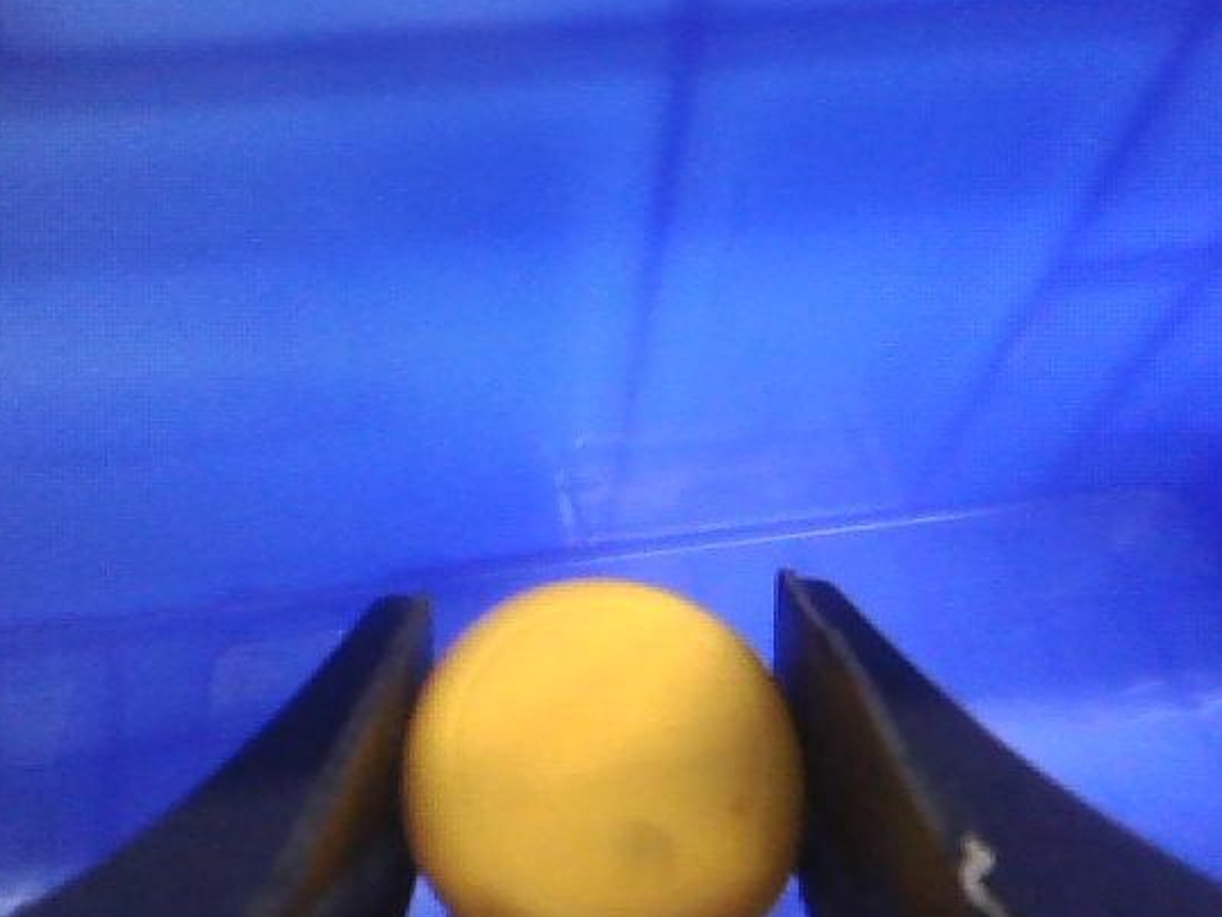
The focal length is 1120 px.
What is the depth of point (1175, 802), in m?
0.209
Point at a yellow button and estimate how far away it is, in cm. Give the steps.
Location: (601, 779)
Edges: (406, 759), (797, 759)
Apparent size = 797 − 406 = 391 px
Actual size ≈ 3.4 cm
Depth = focal length × actual size ÷ apparent size = 1120 × 3.4 ÷ 391 = 9.7 cm
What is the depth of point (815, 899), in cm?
10.0
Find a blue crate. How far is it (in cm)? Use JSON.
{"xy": [460, 228], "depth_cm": 14.4}
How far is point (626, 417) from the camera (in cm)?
18.6
